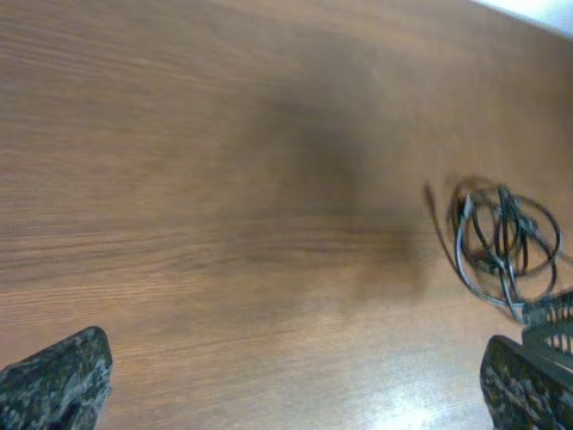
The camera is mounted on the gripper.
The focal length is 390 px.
For pixel [359, 53] and pixel [536, 204], whose distance to the camera is larger? Answer: Pixel [536, 204].
For pixel [146, 191] and pixel [333, 55], whose distance to the camera is larger? Answer: Pixel [333, 55].
For pixel [402, 83] and pixel [232, 108], whose distance to the camera is larger? Answer: Pixel [402, 83].
Give me the depth of pixel [542, 237]. Answer: About 55.3 cm.
